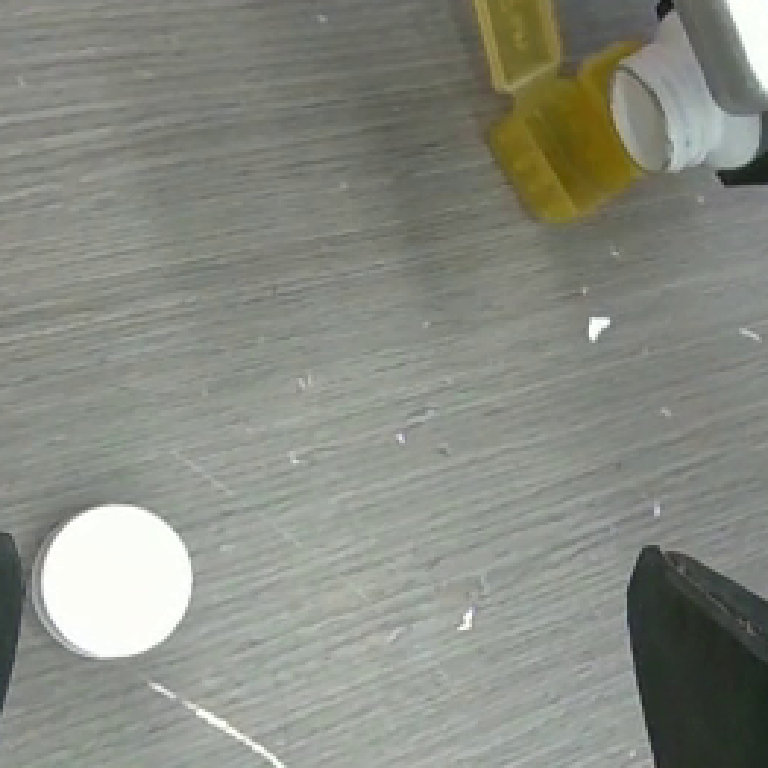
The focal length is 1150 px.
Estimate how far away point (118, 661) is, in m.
0.302
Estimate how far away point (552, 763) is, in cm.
34.8
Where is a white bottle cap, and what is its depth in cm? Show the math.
Pixel: (112, 581)
Edge pixels: (112, 505), (112, 658)
Span in the image = 658 - 505 = 153 px
Real span ≈ 3.9 cm
Depth = focal length * real span / span in the image = 1150 * 3.9 / 153 = 29.3 cm
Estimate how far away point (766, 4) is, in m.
0.205
